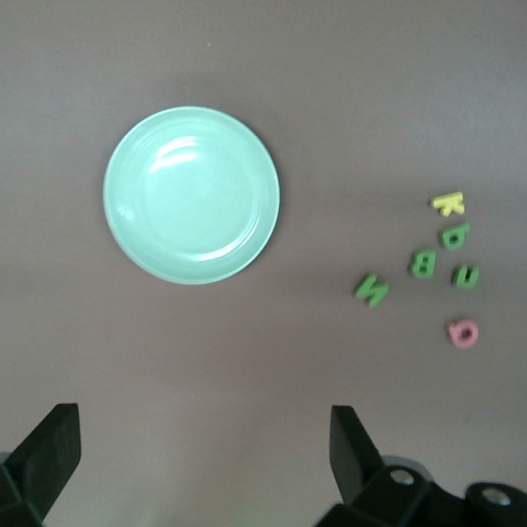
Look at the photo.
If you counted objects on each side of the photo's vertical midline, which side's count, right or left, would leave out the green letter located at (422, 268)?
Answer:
left
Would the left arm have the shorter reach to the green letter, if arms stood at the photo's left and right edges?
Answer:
no
